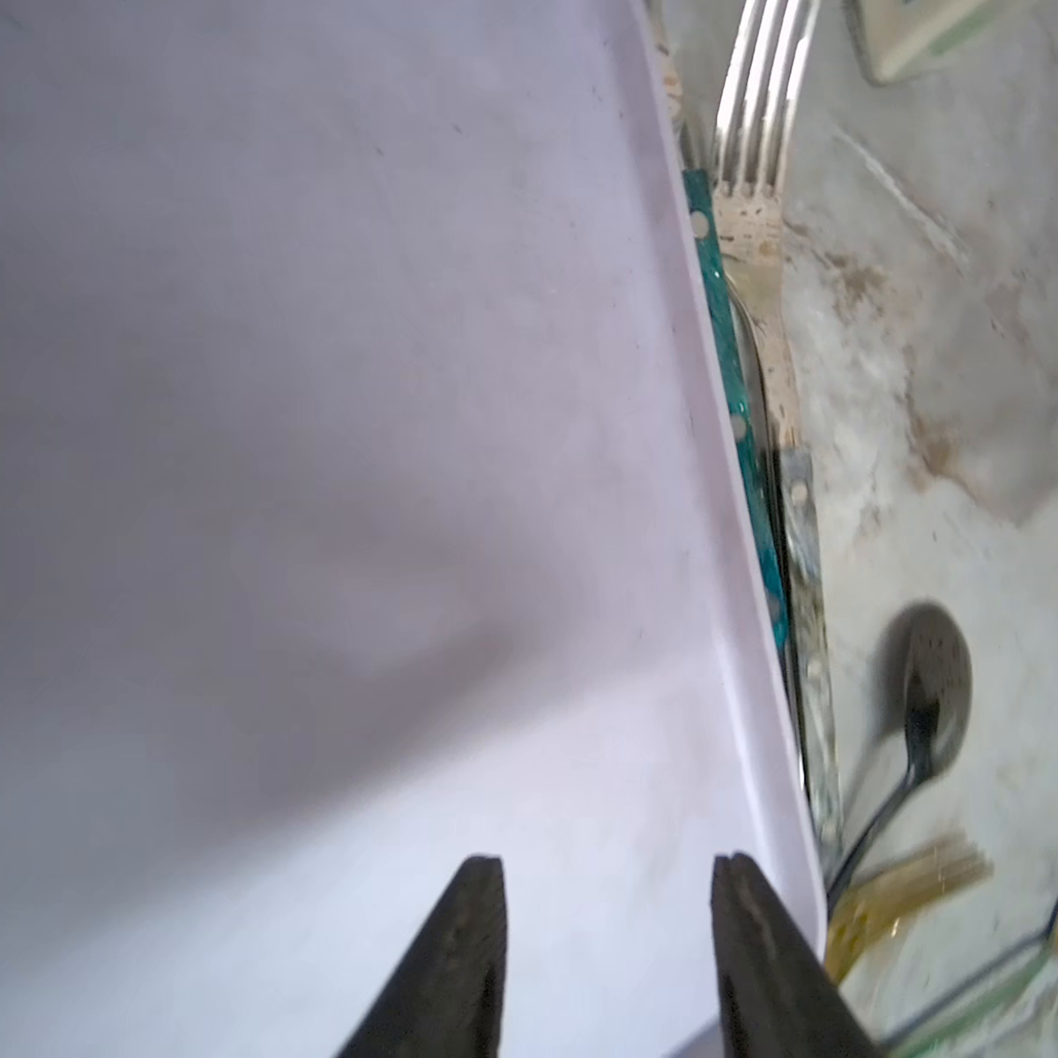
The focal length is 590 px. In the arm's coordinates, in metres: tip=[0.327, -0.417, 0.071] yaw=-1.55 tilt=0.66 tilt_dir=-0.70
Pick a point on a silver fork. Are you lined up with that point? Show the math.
Silver fork: at (741, 211)
Spot straight below the gripper: (533, 782)
Gap right in the image ≈ 0.057 m
Gap up in the image ≈ 0.133 m
Image right, in the arm's axes = (cos(yaw), sin(yaw)) = (cos(-1.55), sin(-1.55)) = (0.021, -1.000)
Image up, in the arm's axes = (-sin(yaw), cos(yaw)) = (1.000, 0.021)
Move = gap right * image right + gap up * image up = 0.057 * (0.021, -1.000) + 0.133 * (1.000, 0.021) = (0.134, -0.054) m
New position = tip + move = (0.327, -0.417) + (0.134, -0.054) = (0.461, -0.471) m
Length of the move = sqrt(0.134^2 + (-0.054)^2) = 0.144 m
Lined up (within 0.02 m)? 0.144 >= 0.02, so no
